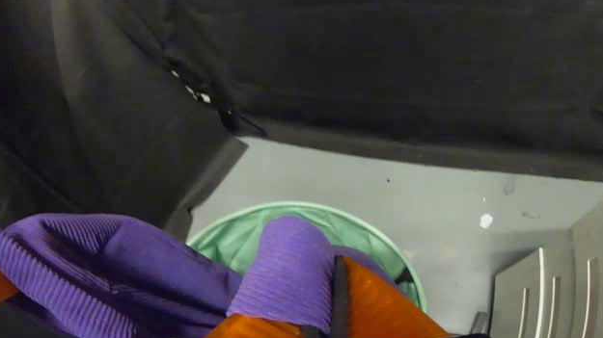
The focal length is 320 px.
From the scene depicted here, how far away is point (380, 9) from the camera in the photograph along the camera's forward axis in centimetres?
55.8

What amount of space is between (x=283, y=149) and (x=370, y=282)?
1.07m

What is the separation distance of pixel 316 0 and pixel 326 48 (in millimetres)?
151

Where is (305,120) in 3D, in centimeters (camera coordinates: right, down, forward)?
(1.2, -18.1, 100.8)

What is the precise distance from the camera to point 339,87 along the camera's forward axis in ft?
2.69

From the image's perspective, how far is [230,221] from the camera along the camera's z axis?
586mm

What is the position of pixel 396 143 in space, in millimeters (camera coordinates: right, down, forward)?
(311, -90, 976)

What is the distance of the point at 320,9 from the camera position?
0.60 metres

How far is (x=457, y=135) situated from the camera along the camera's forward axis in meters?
0.84

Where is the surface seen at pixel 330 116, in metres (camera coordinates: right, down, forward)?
(0.091, -0.188, 0.948)

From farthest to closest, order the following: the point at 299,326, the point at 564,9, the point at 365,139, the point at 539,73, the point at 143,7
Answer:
the point at 365,139
the point at 143,7
the point at 539,73
the point at 564,9
the point at 299,326

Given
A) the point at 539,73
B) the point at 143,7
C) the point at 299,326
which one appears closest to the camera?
the point at 299,326

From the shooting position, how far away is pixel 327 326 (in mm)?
99

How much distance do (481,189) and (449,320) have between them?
0.48 m

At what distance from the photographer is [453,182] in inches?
35.92

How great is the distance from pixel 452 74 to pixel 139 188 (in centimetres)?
101.8

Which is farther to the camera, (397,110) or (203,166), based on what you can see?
(203,166)

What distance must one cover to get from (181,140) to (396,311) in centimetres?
105.1

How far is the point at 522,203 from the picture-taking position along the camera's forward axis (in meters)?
0.79

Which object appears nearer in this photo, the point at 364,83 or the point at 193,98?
the point at 364,83

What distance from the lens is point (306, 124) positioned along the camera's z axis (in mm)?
1024

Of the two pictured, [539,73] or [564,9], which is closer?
[564,9]

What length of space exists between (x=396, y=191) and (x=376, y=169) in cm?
11.9
